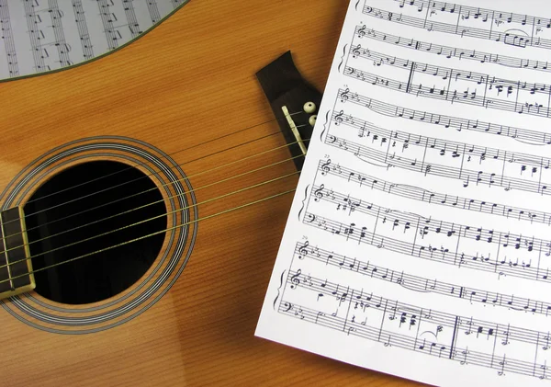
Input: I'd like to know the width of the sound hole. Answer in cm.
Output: That'd be about 10.0 centimetres.
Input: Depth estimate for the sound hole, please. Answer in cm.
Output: Roughly 49.9 centimetres from the viewpoint.
